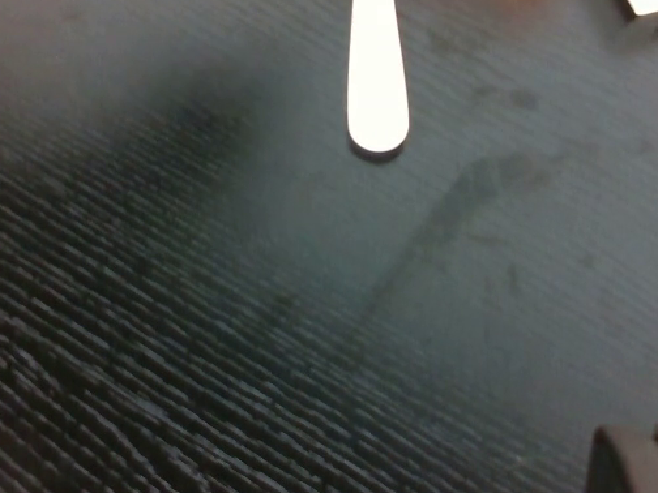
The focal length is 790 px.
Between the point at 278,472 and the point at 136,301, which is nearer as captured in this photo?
the point at 278,472

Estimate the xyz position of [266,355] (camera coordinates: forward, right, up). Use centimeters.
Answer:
(25.9, -2.0, -3.6)

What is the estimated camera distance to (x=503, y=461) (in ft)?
0.812

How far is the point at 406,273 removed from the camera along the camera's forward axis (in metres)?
0.272

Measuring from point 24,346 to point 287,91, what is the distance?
0.130m

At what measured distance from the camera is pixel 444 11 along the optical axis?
0.319 meters

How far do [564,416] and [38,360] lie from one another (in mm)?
170

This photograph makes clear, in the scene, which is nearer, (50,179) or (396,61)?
(50,179)

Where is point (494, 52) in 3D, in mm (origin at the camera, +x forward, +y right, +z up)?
(312, 64, 75)

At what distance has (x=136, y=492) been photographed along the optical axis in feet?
0.788

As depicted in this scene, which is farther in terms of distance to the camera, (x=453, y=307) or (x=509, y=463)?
(x=453, y=307)

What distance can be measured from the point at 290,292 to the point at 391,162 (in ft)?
0.206

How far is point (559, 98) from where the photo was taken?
30.4 cm

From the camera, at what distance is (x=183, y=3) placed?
316 millimetres

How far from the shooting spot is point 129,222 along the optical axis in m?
0.276

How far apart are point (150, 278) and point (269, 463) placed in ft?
0.586

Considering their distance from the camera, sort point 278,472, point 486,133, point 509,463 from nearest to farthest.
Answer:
1. point 278,472
2. point 509,463
3. point 486,133

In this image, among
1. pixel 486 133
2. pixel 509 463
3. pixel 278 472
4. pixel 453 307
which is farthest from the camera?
pixel 486 133

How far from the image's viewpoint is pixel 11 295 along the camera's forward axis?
0.264 m

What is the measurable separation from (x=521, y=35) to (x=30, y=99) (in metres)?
0.188

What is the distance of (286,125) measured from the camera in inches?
11.61

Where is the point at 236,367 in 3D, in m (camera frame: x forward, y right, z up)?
(0.257, -0.030, -0.039)
